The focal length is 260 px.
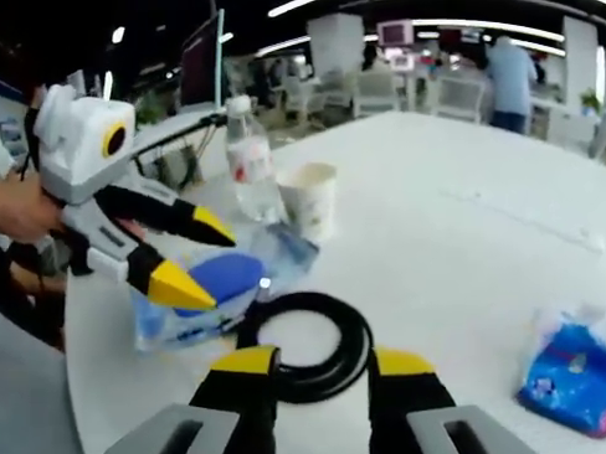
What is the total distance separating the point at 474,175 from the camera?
1.329 ft

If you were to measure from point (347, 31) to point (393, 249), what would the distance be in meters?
5.42

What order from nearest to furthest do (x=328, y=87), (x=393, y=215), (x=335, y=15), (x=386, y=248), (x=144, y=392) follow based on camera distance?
(x=144, y=392)
(x=386, y=248)
(x=393, y=215)
(x=328, y=87)
(x=335, y=15)

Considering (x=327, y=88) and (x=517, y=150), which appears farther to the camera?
(x=327, y=88)

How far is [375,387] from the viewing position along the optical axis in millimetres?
69

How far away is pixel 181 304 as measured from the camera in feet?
0.49

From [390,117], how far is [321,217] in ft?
2.47

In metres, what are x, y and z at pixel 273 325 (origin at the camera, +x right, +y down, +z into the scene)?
(-0.027, 0.089, 0.226)

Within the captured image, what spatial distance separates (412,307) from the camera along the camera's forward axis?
0.21 meters

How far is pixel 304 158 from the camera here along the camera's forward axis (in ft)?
1.94

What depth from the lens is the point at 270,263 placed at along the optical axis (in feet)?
0.95

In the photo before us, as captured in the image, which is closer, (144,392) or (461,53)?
(144,392)

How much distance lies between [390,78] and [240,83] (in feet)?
10.60

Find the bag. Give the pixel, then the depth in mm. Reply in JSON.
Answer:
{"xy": [220, 284], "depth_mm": 267}

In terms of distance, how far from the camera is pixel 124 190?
7.17 inches

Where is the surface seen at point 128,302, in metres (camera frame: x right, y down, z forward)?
(-0.227, 0.095, 0.276)

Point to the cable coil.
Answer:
(304, 339)

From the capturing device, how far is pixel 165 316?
0.787 feet

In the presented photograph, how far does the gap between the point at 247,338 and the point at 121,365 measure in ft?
0.49

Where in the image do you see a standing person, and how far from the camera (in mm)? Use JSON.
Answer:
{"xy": [513, 81], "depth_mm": 1452}
